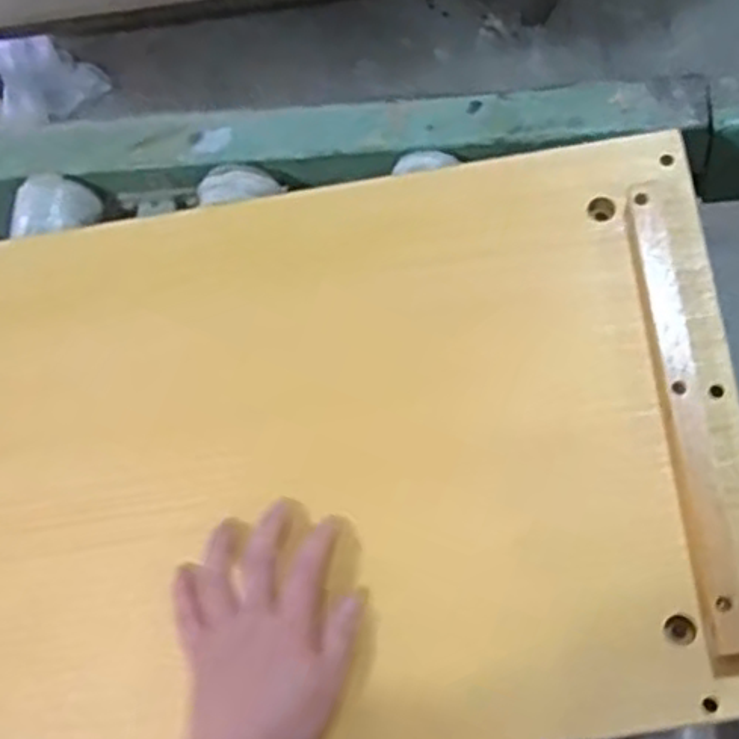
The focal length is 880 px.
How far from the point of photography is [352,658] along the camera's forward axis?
1.738 ft

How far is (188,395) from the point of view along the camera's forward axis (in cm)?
62.6

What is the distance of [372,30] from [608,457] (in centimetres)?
138.0

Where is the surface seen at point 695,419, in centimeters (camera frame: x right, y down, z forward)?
(20.1, 3.1, 50.9)

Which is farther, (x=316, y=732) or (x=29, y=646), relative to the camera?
(x=29, y=646)

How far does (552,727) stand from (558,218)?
0.340 meters

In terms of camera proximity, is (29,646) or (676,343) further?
(29,646)

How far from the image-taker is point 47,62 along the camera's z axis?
5.908 feet

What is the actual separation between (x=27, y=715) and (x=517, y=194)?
0.460 meters

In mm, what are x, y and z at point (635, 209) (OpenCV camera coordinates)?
(181, -106, 573)

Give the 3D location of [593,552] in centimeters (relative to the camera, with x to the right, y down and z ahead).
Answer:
(14.1, 11.5, 52.3)

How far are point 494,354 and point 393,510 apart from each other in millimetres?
125

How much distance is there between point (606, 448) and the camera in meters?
0.541

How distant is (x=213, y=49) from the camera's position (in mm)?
1762

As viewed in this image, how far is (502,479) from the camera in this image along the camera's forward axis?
557 mm

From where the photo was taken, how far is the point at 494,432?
1.873 feet

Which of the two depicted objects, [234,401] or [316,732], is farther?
[234,401]

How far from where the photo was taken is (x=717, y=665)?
473mm

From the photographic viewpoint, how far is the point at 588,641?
505mm

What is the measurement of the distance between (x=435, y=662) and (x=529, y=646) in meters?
0.057

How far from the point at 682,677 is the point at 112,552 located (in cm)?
36.5
